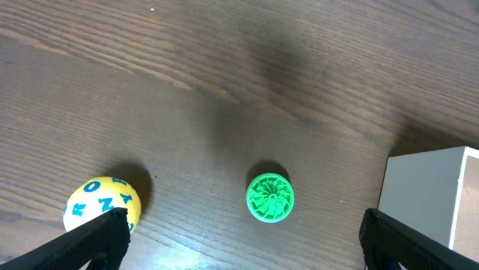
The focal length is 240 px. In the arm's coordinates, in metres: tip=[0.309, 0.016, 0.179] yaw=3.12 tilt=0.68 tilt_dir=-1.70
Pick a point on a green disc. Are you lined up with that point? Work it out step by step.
Green disc: pixel (270, 195)
Where the gripper would land, going straight down: (226, 200)
Offset right in the image: about 0.045 m
Offset up in the image: about 0.006 m
Image right, in the arm's axes = (cos(yaw), sin(yaw)) = (cos(3.12), sin(3.12)) = (-1.000, 0.022)
Image up, in the arm's axes = (-sin(yaw), cos(yaw)) = (-0.022, -1.000)
Move = offset right * image right + offset up * image up = 0.045 * (-1.000, 0.022) + 0.006 * (-0.022, -1.000) = (-0.045, -0.005) m
Target = tip + move = (0.309, 0.016) + (-0.045, -0.005) = (0.264, 0.011) m
Length of the move = sqrt((-0.045)^2 + (-0.005)^2) = 0.045 m
Lined up (within 0.02 m)? 0.045 >= 0.02, so no
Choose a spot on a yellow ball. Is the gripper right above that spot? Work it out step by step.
Yellow ball: pixel (105, 193)
Where the gripper would land, going straight down: (226, 200)
Offset right in the image: about -0.111 m
Offset up in the image: about 0.007 m
Image right, in the arm's axes = (cos(yaw), sin(yaw)) = (cos(3.12), sin(3.12)) = (-1.000, 0.022)
Image up, in the arm's axes = (-sin(yaw), cos(yaw)) = (-0.022, -1.000)
Move = offset right * image right + offset up * image up = -0.111 * (-1.000, 0.022) + 0.007 * (-0.022, -1.000) = (0.111, -0.009) m
Target = tip + move = (0.309, 0.016) + (0.111, -0.009) = (0.420, 0.007) m
Length of the move = sqrt(0.111^2 + (-0.009)^2) = 0.111 m
Lined up (within 0.02 m)? 0.111 >= 0.02, so no
